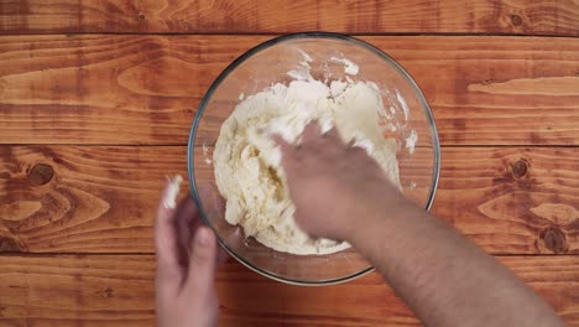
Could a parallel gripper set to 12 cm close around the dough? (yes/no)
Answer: No.
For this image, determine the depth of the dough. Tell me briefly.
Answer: About 77.0 cm.
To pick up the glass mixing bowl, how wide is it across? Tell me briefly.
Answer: Close to 25.8 cm.
